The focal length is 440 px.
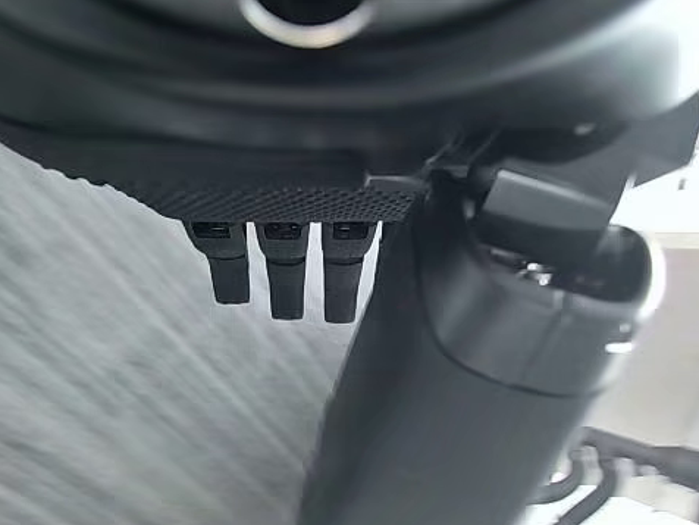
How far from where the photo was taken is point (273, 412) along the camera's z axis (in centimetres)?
82.4

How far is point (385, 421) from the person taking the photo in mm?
70

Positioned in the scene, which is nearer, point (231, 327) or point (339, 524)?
point (339, 524)

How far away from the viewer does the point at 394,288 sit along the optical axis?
0.07 m

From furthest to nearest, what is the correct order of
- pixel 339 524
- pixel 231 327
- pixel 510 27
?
pixel 231 327 → pixel 339 524 → pixel 510 27

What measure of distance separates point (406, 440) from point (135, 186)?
0.06 m

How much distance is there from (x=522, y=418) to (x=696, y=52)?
4.8 centimetres

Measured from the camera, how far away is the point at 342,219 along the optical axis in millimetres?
96

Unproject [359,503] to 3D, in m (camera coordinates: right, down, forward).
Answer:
(0.002, 0.042, 0.075)

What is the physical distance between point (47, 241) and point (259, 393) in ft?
1.39

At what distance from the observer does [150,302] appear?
2.119 ft

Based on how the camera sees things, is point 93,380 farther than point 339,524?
Yes

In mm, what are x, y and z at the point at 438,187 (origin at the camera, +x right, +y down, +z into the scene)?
(13, -11, 67)

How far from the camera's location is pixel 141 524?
655 millimetres

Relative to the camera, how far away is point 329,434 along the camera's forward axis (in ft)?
0.27

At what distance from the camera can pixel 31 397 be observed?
0.55m

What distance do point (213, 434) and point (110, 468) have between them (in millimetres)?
167

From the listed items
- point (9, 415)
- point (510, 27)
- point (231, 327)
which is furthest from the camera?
point (231, 327)

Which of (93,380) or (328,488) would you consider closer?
(328,488)

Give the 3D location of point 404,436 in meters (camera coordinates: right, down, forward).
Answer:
(0.009, 0.027, 0.069)

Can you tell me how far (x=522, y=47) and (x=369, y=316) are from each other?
0.04 meters

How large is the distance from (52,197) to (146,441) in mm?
377

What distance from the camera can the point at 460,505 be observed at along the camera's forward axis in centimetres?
7.2
